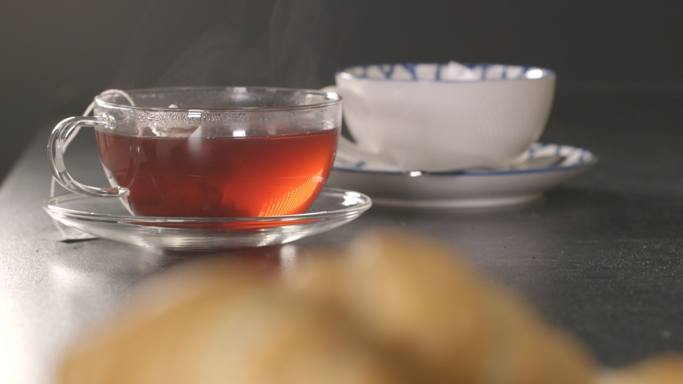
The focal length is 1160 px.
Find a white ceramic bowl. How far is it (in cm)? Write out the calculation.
Pixel: (444, 113)
Endpoints: (343, 113), (548, 113)
Size in the image = 548 - 343 = 205 px
Actual size: about 10.3 cm
Depth = focal length * actual size / size in the image = 1160 * 10.3 / 205 = 58.3 cm
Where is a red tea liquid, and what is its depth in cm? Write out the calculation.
Pixel: (218, 172)
Endpoints: (108, 172), (329, 170)
Size in the image = sqrt((329 - 108)^2 + (172 - 170)^2) = 221 px
Actual size: about 9.0 cm
Depth = focal length * actual size / size in the image = 1160 * 9.0 / 221 = 47.2 cm
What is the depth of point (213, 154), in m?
0.464
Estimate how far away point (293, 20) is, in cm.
58.8
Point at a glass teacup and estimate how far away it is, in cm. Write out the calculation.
Pixel: (210, 150)
Endpoints: (50, 152), (334, 146)
Size in the image = sqrt((334 - 50)^2 + (152 - 146)^2) = 284 px
Actual size: about 11.6 cm
Depth = focal length * actual size / size in the image = 1160 * 11.6 / 284 = 47.4 cm
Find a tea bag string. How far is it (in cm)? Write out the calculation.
Pixel: (63, 150)
Endpoints: (61, 239), (106, 90)
Size in the image = sqrt((106 - 61)^2 + (239 - 90)^2) = 156 px
Actual size: about 6.7 cm
Depth = focal length * actual size / size in the image = 1160 * 6.7 / 156 = 49.8 cm
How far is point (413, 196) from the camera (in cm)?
55.8
